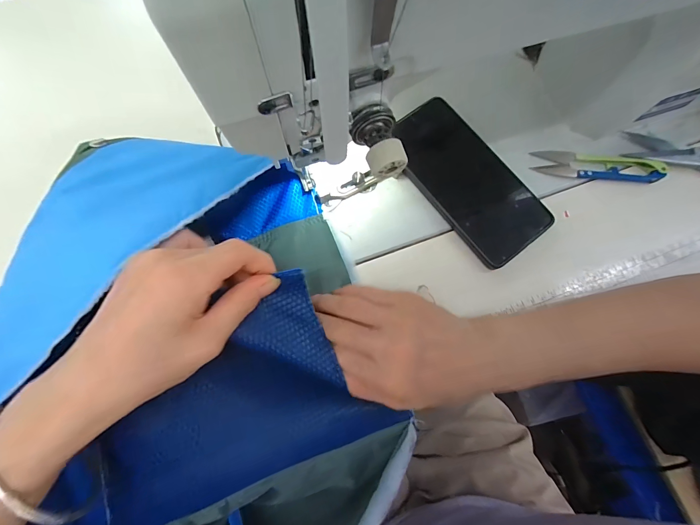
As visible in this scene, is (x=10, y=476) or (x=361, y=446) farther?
(x=361, y=446)

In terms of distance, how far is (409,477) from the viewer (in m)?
0.42

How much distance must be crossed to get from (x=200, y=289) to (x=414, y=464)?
387mm

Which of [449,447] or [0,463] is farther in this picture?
[449,447]

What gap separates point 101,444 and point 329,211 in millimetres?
226

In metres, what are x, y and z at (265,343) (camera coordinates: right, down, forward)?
(-0.057, 0.055, 0.213)

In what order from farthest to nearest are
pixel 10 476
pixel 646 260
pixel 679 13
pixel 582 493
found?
1. pixel 582 493
2. pixel 646 260
3. pixel 679 13
4. pixel 10 476

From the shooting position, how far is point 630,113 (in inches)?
11.14

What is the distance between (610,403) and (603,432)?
67 mm

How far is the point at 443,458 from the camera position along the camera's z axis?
1.303 ft

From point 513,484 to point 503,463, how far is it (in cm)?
2.6

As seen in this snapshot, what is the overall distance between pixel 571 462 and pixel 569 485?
0.06 meters

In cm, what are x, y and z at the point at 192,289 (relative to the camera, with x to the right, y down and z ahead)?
(-8.3, 1.4, 16.5)

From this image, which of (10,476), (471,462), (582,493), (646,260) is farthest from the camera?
(582,493)

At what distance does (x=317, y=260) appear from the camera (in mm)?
272

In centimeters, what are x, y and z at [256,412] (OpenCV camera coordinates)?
(-7.1, 11.3, 23.8)

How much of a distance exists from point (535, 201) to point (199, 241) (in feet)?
0.93

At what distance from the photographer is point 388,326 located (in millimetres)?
214

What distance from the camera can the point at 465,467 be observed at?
0.38m

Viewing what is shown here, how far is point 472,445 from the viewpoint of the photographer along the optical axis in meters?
0.39

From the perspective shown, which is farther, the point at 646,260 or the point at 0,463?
the point at 646,260

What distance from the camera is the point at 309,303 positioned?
235mm

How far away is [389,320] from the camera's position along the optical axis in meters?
0.22
